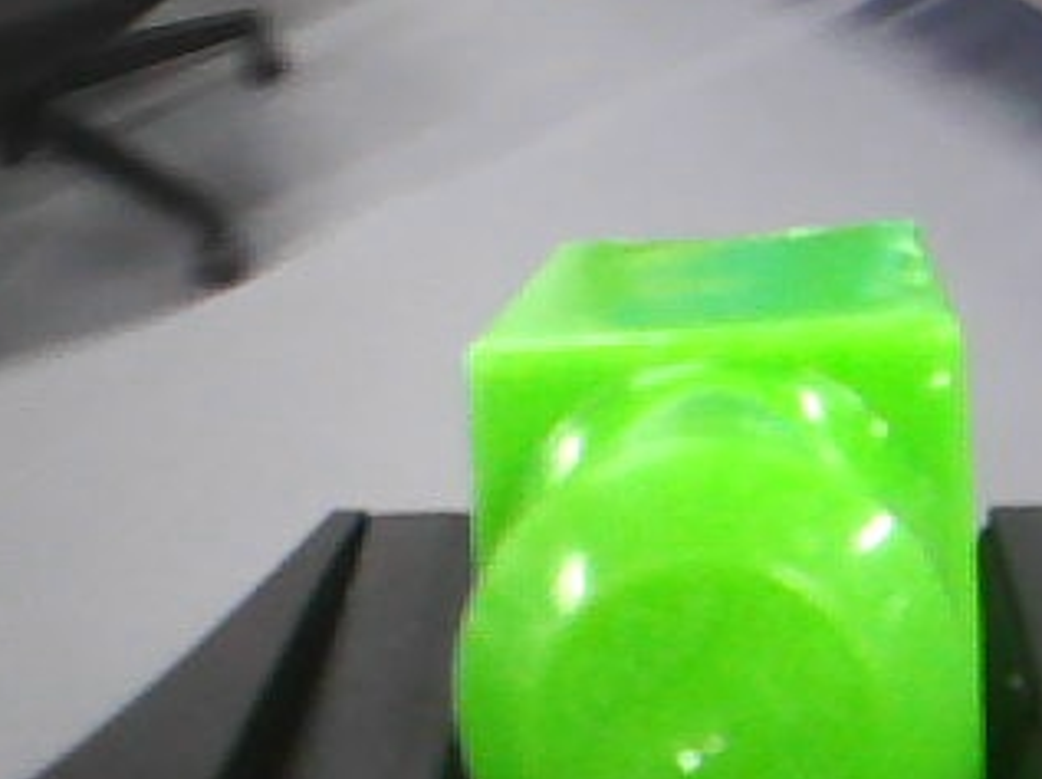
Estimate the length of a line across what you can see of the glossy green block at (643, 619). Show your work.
Actual size ≈ 3.0 cm
Edge pixels: (461, 619), (981, 619)
Apparent size = 981 - 461 = 520 px
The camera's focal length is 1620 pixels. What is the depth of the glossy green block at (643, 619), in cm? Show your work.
Depth = focal length · actual size / apparent size = 1620 · 3.0 / 520 = 9.3 cm
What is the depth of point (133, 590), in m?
1.46
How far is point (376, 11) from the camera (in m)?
2.17
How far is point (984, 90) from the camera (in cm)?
197.4
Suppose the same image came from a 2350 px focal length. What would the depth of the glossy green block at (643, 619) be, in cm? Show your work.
Depth = focal length · actual size / apparent size = 2350 · 3.0 / 520 = 13.6 cm
